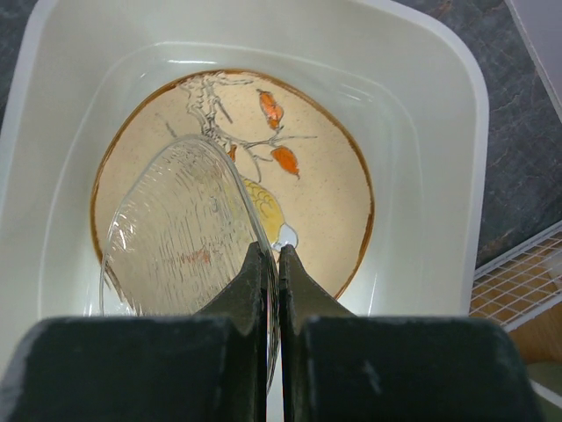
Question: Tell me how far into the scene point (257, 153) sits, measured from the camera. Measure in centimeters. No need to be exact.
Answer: about 26 centimeters

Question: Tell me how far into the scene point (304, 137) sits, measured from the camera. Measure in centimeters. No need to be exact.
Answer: about 26 centimeters

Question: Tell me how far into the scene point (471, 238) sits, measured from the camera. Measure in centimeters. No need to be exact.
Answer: about 21 centimeters

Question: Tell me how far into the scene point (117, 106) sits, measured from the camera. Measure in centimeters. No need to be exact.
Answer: about 25 centimeters

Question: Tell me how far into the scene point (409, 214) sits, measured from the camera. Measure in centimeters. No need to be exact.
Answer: about 26 centimeters

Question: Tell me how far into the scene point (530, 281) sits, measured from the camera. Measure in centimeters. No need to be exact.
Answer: about 28 centimeters

